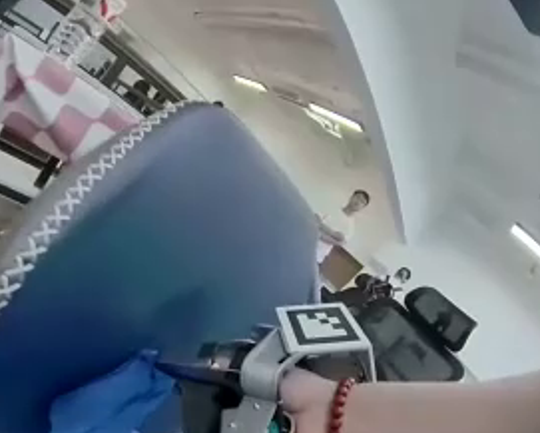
- Where along the depth axis is the backrest at (166, 250), counting from the camera? A rough figure will do.
- roughly 9 inches
